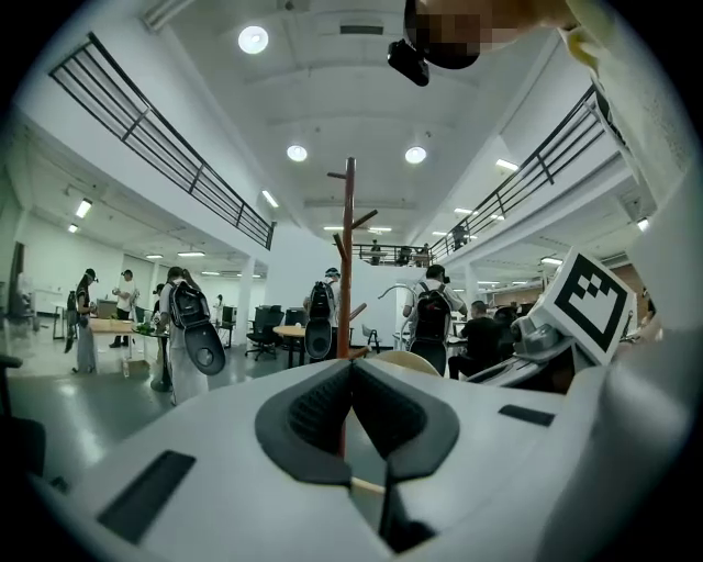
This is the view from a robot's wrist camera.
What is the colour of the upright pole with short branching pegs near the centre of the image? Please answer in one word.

Brown

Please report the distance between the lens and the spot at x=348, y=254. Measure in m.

It's about 0.49 m away.

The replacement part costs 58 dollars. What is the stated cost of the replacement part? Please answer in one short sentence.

The replacement part costs 58 dollars.

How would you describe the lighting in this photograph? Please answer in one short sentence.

The scene is lit by bright white ceiling lights.

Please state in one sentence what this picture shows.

The picture shows a wide-angle view of a large indoor workspace with a gripper in the foreground, a wooden post with pegs in front of it, and several people, some wearing backpacks, standing or sitting in the background.

